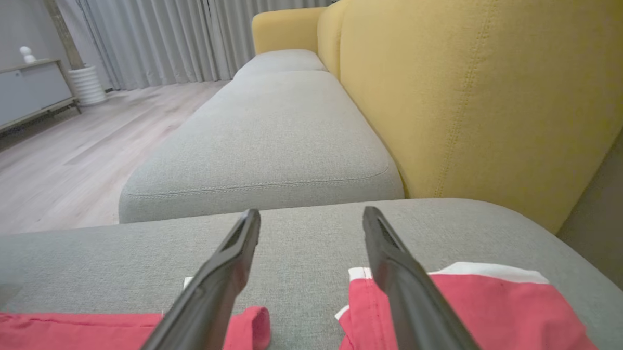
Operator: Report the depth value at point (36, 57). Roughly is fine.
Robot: 227 cm.
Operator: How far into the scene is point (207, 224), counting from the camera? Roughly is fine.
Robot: 31 cm.
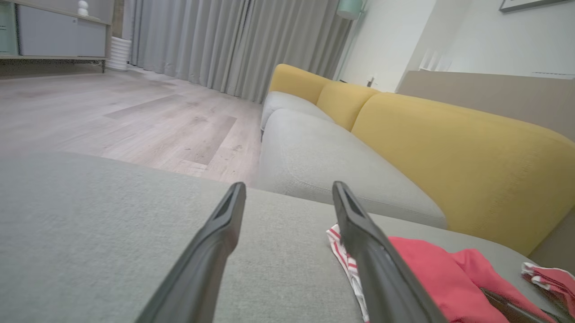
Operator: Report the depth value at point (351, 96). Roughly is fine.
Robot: 175 cm.
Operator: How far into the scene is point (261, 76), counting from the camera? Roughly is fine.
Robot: 334 cm.
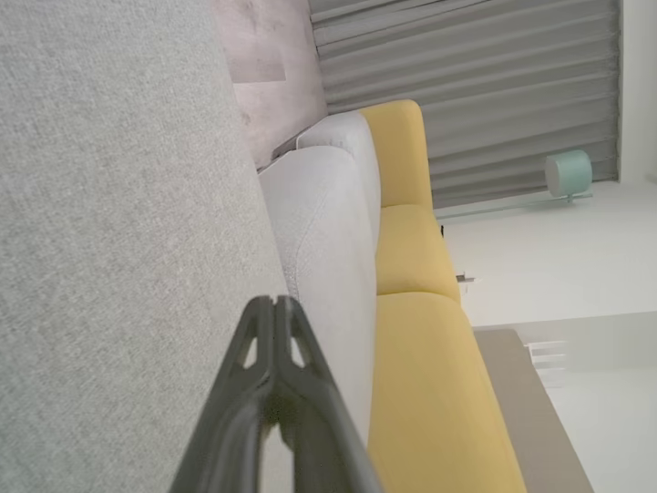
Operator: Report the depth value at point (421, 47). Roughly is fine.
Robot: 340 cm.
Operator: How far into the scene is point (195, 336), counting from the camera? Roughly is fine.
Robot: 21 cm.
